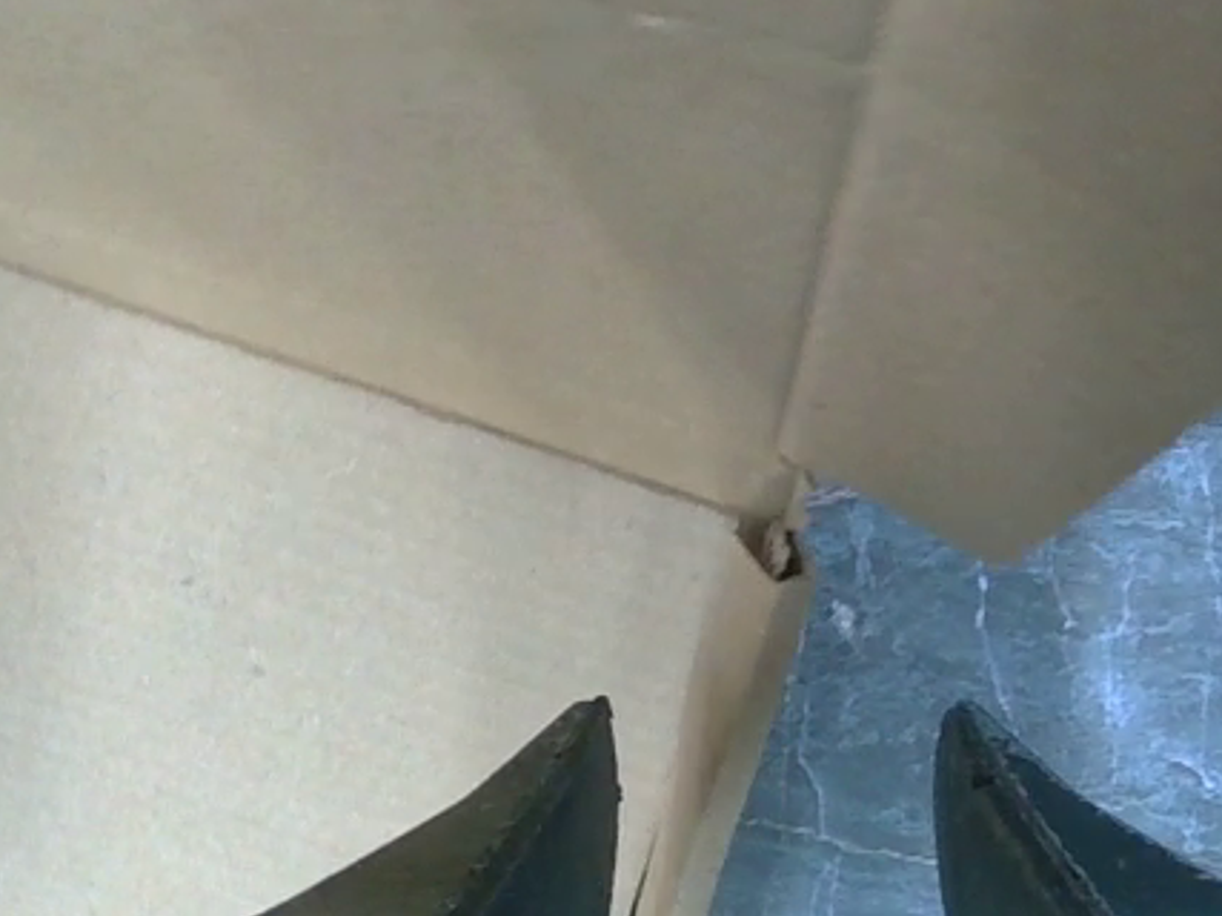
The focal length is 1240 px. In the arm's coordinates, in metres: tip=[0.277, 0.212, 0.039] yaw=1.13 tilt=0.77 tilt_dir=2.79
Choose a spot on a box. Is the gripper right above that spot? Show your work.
Box: pixel (384, 533)
Going straight down, the gripper lands at: (792, 682)
Offset right in the picture ≈ -0.061 m
Offset up in the picture ≈ 0.021 m
Picture right, in the arm's axes = (cos(yaw), sin(yaw)) = (cos(1.13), sin(1.13)) = (0.427, 0.904)
Picture up, in the arm's axes = (-sin(yaw), cos(yaw)) = (-0.904, 0.427)
Move = offset right × picture right + offset up × picture up = -0.061 × (0.427, 0.904) + 0.021 × (-0.904, 0.427) = (-0.045, -0.046) m
Goal = tip + move = (0.277, 0.212) + (-0.045, -0.046) = (0.232, 0.166) m
Length of the move = √((-0.045)² + (-0.046)²) = 0.064 m
Lined up (within 0.02 m)? 0.064 ≥ 0.02, so no
